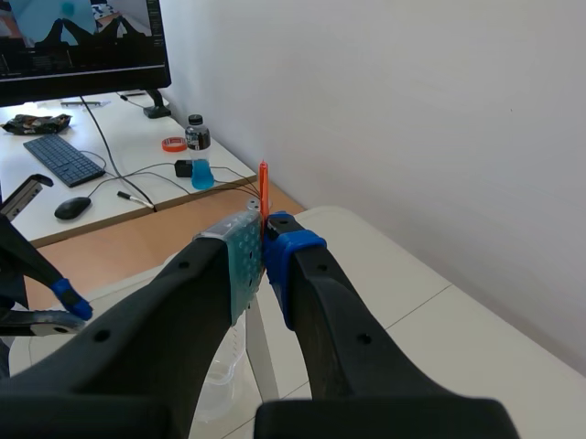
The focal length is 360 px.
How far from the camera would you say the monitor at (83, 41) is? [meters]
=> Approx. 1.167 m.
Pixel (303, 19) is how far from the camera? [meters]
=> Approx. 0.831 m.
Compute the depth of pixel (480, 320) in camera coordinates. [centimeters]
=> Approx. 50.5 cm.
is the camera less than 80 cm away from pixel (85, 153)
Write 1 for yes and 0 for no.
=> 0
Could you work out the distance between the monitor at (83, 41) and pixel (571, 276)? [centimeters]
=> Approx. 145.7 cm.
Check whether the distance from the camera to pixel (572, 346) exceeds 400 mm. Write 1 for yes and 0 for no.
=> 1
